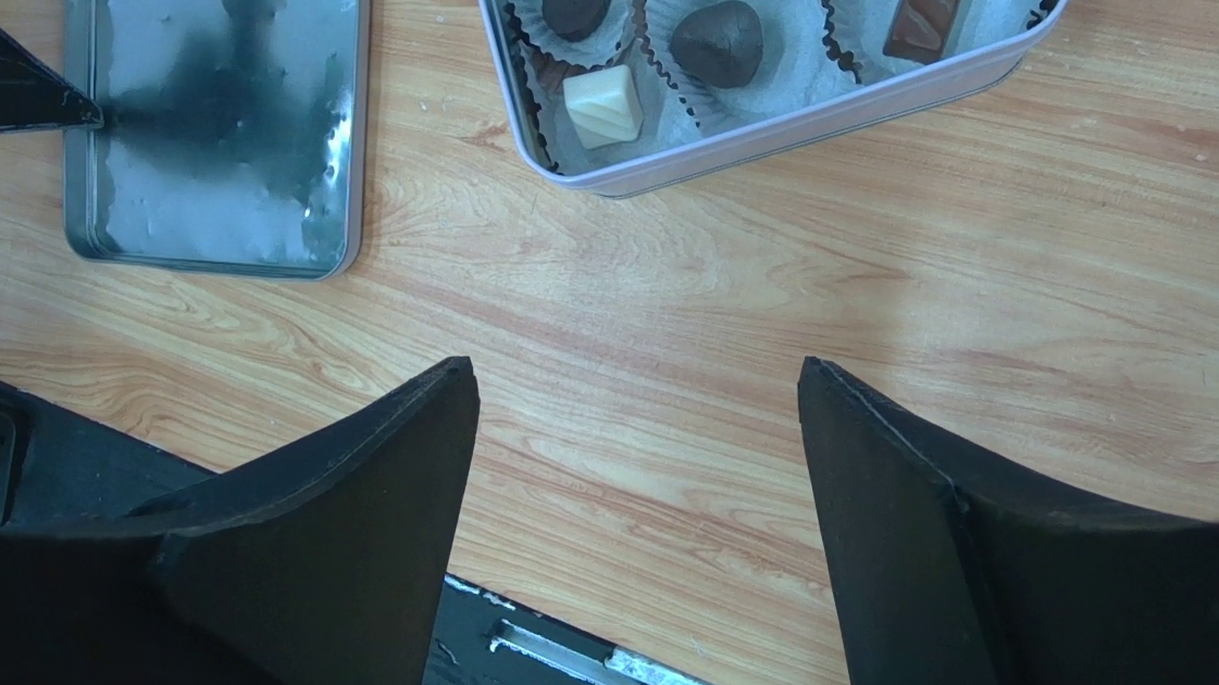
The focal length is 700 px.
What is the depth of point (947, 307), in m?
0.265
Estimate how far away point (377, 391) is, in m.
0.339
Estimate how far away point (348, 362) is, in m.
0.343
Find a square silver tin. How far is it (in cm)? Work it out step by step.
Pixel: (818, 121)
Endpoints: (492, 50), (1029, 50)
Size in the image = 1029 - 492 = 537 px
Real size ~ 17.8 cm
Depth = focal length * real size / size in the image = 700 * 17.8 / 537 = 23.2 cm
